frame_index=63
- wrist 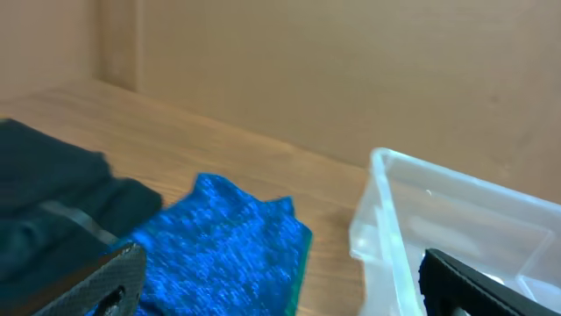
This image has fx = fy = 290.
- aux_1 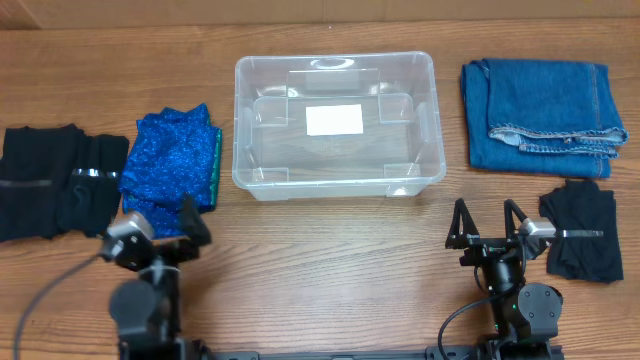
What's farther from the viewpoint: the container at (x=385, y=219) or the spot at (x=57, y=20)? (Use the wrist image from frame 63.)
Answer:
The spot at (x=57, y=20).
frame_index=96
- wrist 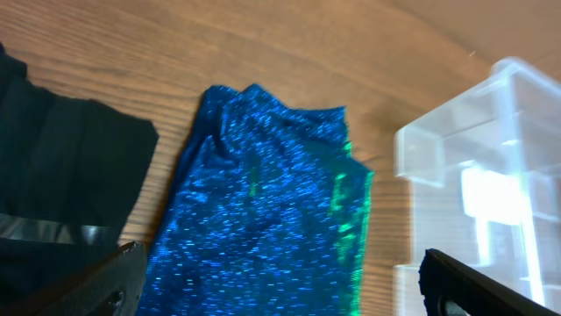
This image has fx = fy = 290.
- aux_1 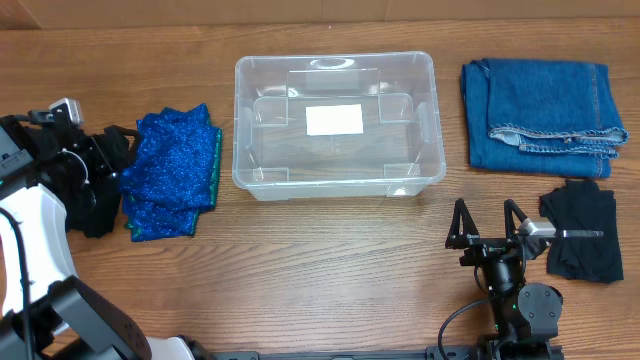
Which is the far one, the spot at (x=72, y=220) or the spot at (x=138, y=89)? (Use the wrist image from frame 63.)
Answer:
The spot at (x=138, y=89).
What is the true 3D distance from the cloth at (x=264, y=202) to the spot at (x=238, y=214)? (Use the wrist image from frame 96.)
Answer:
Approximately 2.4 centimeters.
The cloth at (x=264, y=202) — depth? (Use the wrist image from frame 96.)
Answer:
Approximately 24.6 centimeters.
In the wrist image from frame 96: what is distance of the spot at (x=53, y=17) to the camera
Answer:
Approximately 23.1 centimeters.
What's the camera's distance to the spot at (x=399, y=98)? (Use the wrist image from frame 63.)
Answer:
Approximately 55.9 centimeters.
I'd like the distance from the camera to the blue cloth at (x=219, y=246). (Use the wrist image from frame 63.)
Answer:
Approximately 29.1 centimeters.
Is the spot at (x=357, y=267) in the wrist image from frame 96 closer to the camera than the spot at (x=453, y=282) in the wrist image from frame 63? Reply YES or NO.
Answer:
NO.
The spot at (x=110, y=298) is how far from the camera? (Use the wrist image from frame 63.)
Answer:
Approximately 8.0 centimeters.
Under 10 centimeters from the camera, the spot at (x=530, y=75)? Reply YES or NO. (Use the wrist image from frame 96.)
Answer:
NO.
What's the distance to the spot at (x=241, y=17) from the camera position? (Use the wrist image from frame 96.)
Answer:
Approximately 30.9 centimeters.
